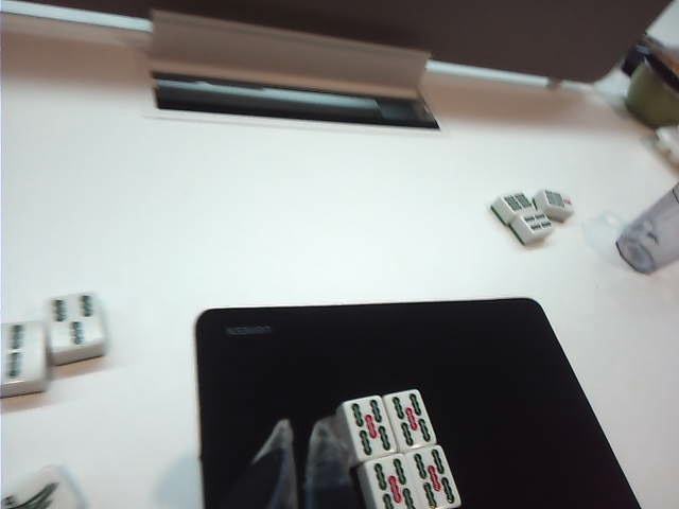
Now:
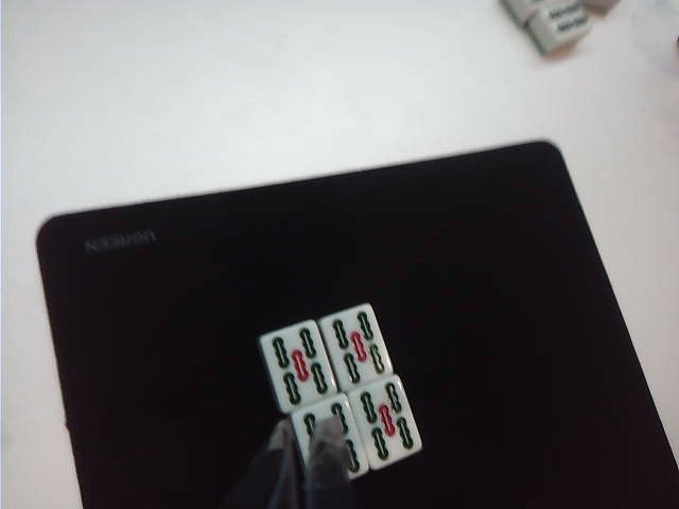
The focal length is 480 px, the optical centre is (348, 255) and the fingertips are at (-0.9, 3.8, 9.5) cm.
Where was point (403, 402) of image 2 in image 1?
[445, 466]
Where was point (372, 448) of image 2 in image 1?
[424, 497]
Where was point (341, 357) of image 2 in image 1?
[399, 425]
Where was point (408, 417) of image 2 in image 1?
[450, 478]
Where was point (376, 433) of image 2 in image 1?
[426, 486]
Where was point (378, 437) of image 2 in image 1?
[428, 490]
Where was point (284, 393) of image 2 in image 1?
[360, 445]
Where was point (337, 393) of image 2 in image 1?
[397, 451]
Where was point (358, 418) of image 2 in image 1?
[413, 473]
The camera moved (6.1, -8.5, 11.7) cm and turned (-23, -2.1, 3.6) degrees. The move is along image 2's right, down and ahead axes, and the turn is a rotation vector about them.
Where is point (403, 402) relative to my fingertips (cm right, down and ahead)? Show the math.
Match in image 1: (445, 466)
Lens distortion: small
Without the rotation = (445, 466) rotated by (23, 2.1, -3.6) degrees = (461, 256)
Disparity in y = 256 - 402 = -146 px
Pixels from centre = 256 - 255 = 1 px
Depth = (focal length × move down - pixels from centre × move ahead) / disparity = (480 × (-8.5) - 1 × 11.7) / (-146) = (-4080 - 11.7) / (-146) = -4091.7 / (-146) = 28.0 cm
Right of the camera = (x - centre x) × depth / focal length = (403 - 348) × 28.0 / 480 = 3.2 cm
Down from the camera = (y - centre y) × depth / focal length = (402 - 255) × 28.0 / 480 = 8.6 cm
Offset = (right, down, depth) - fingertips = (3.2, 8.6, 28.0) - (-0.9, 3.8, 9.5) = (4.1, 4.8, 18.5) cm
Is that point where the fingertips would close? no
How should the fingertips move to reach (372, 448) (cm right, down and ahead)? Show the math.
Match in image 1: (424, 497)
Lens distortion: small
Without the rotation = (424, 497) rotated by (23, 2.1, -3.6) degrees = (441, 282)
Disparity in y = 282 - 448 = -166 px
Pixels from centre = 282 - 255 = 27 px
Depth = (focal length × move down - pixels from centre × move ahead) / disparity = (480 × (-8.5) - 27 × 11.7) / (-166) = (-4080 - 315.9) / (-166) = -4395.9 / (-166) = 26.5 cm
Right of the camera = (x - centre x) × depth / focal length = (372 - 348) × 26.5 / 480 = 1.3 cm
Down from the camera = (y - centre y) × depth / focal length = (448 - 255) × 26.5 / 480 = 10.7 cm
Offset = (right, down, depth) - fingertips = (1.3, 10.7, 26.5) - (-0.9, 3.8, 9.5) = (2.2, 6.9, 17.0) cm
Is that point where the fingertips would close? no
